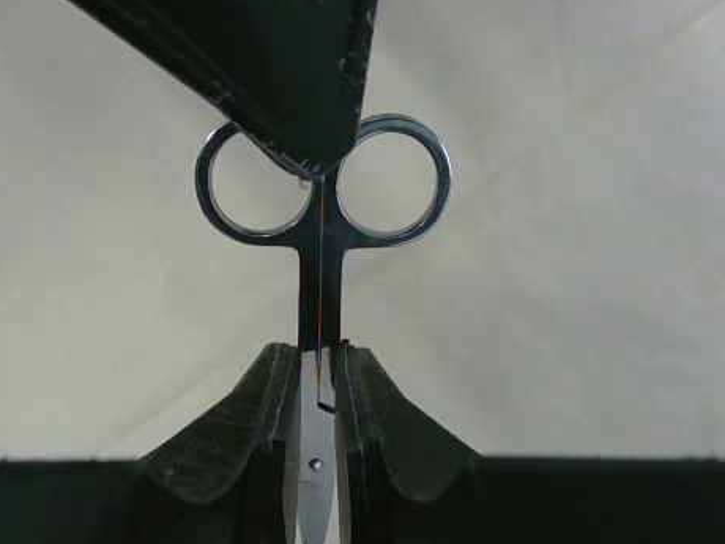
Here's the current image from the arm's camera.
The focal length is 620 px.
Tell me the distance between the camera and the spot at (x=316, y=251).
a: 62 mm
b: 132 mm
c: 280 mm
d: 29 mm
b
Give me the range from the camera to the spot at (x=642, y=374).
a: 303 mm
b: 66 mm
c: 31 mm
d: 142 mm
a
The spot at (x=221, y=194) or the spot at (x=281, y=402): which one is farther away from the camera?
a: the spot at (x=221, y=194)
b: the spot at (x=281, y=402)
a
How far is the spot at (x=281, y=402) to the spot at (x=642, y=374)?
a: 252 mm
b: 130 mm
a
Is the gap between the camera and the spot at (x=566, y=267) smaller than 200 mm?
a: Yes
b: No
b
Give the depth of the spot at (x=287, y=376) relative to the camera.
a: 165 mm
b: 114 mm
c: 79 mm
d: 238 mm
b
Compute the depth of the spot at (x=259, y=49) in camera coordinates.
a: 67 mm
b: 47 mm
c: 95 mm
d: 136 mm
c
